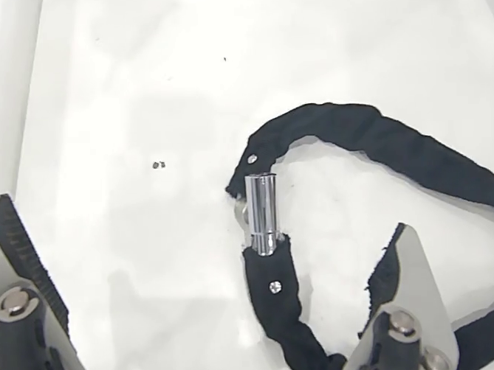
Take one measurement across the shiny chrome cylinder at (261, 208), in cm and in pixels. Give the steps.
Actual span ~ 4.8 cm
Opposite edges: (258, 173), (266, 255)
Span in pixels = sqrt((266 - 258)**2 + (255 - 173)**2) = 82 px
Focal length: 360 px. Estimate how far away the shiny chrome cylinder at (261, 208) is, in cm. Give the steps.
Depth = focal length * actual span / span in pixels = 360 * 4.8 / 82 = 21.1 cm
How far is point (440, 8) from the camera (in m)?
0.287
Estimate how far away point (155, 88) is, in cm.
27.8
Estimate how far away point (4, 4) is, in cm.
26.8
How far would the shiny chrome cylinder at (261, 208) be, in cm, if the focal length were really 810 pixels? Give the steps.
Depth = focal length * actual span / span in pixels = 810 * 4.8 / 82 = 47.4 cm
